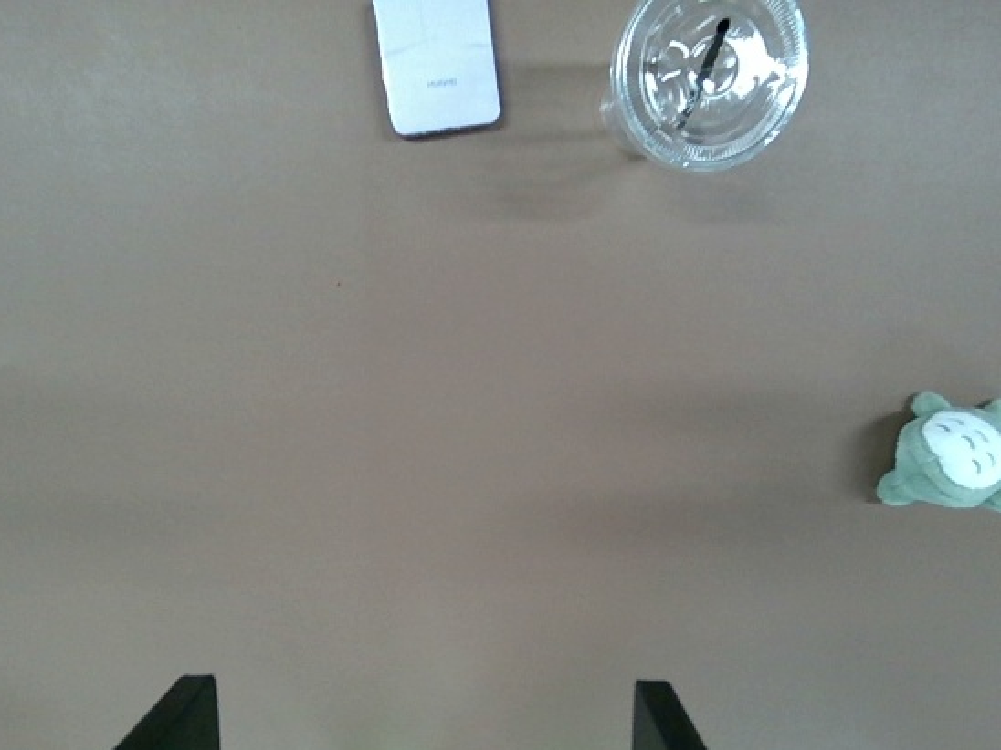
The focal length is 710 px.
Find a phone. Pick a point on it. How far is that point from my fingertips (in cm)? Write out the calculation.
Where the fingertips would meet: at (433, 698), depth ≈ 16.4 cm
Phone: at (435, 66), depth ≈ 47.2 cm
Forward = object depth − fingertip depth = 47.2 − 16.4 = 30.8 cm
Right of the fingertips ≈ -1.9 cm
Down from the fingertips ≈ -31.1 cm
Distance = √(forward² + right² + down²) = √(30.8² + (-1.9)² + (-31.1)²) = 43.8 cm
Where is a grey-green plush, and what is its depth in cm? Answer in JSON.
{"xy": [956, 458], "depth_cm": 50.6}
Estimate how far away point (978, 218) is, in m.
0.518
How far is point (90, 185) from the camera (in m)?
0.497
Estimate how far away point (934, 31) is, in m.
0.479
